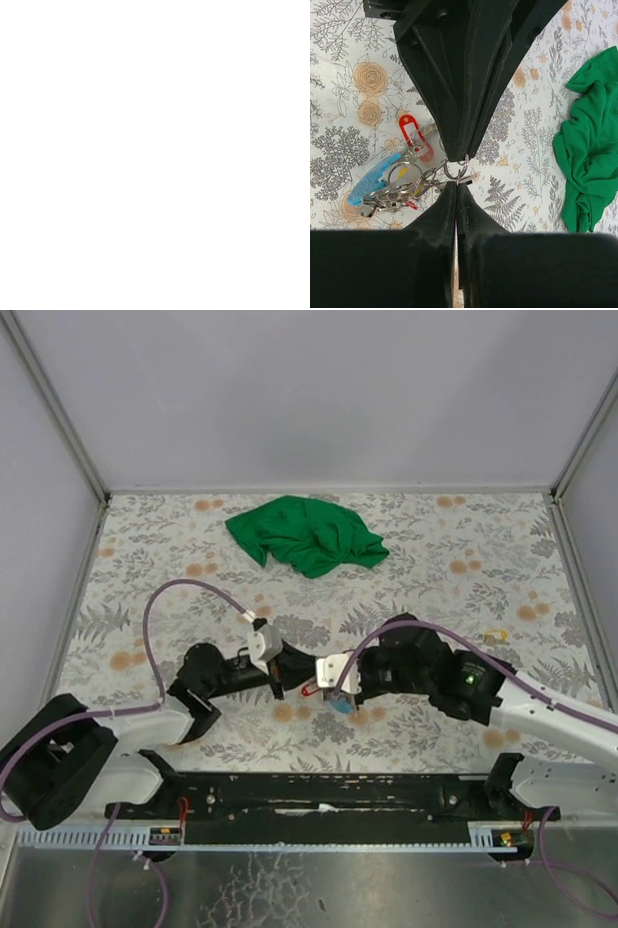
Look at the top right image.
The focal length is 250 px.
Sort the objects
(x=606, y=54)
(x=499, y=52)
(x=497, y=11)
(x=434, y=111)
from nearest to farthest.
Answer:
(x=497, y=11), (x=499, y=52), (x=434, y=111), (x=606, y=54)

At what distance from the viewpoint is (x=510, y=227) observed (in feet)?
1.324

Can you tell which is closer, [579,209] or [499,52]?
[499,52]

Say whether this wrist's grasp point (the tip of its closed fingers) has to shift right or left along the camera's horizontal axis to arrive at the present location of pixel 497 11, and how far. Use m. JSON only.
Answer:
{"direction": "right", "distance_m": 0.017}

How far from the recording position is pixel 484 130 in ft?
0.484

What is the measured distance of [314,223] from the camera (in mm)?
258

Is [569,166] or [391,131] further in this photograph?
[569,166]

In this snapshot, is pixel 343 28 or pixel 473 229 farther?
pixel 343 28

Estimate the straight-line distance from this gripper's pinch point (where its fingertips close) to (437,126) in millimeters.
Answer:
40

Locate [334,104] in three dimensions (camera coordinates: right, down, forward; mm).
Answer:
(-141, -54, 269)

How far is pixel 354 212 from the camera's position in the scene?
0.279 meters

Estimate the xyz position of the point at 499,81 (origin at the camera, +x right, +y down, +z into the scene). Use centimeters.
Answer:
(1.8, -3.7, 13.0)

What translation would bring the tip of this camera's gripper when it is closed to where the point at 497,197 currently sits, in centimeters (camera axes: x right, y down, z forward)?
(5.5, 4.7, 24.0)

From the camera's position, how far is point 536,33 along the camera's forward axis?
122 mm

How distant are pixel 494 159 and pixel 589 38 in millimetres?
351

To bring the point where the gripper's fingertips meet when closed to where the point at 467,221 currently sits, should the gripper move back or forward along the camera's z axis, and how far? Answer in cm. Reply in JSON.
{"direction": "back", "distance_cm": 6.3}

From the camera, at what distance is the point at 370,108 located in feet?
0.949

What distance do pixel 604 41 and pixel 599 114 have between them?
0.700 feet

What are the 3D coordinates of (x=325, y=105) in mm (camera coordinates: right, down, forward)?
(-148, -52, 264)

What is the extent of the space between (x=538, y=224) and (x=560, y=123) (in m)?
0.187

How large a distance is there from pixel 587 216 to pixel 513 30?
0.436 metres

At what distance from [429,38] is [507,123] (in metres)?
0.281

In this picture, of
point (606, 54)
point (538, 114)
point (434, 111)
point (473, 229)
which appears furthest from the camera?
point (606, 54)

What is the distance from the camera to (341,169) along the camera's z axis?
27.2 cm

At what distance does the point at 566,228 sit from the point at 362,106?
0.415 metres

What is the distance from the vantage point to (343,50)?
274mm

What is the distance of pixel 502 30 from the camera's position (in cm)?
10.9
